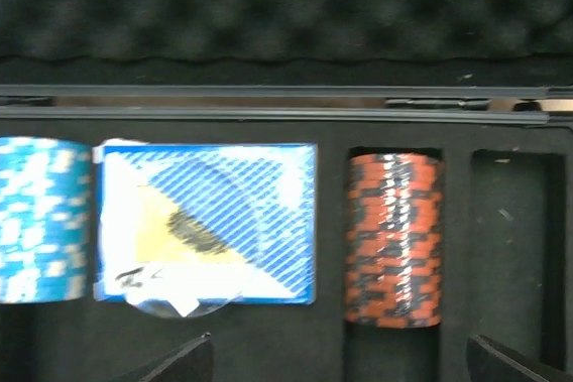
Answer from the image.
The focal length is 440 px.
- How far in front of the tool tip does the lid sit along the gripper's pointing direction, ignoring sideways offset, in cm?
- 10.4 centimeters.
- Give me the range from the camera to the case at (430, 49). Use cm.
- 18.2 centimeters.
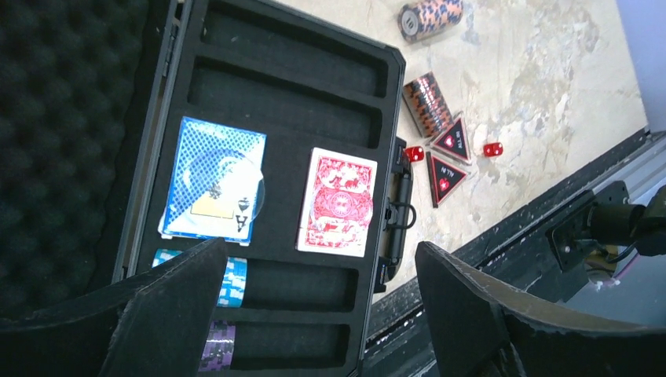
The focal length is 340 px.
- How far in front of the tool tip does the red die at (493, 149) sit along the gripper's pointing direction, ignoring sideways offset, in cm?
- 25.5 centimeters.
